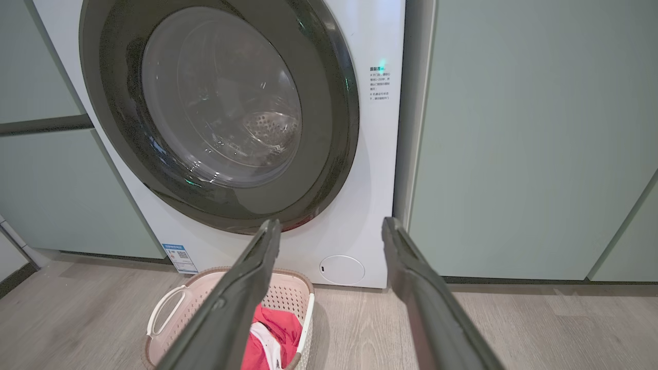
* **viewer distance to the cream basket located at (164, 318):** 18.8 inches
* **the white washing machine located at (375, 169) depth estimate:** 18.1 inches
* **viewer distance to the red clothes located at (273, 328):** 20.0 inches
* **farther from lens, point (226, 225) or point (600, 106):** point (226, 225)
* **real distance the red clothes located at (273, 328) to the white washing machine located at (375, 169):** 14.9 inches
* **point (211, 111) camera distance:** 18.6 inches
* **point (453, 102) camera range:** 15.2 inches
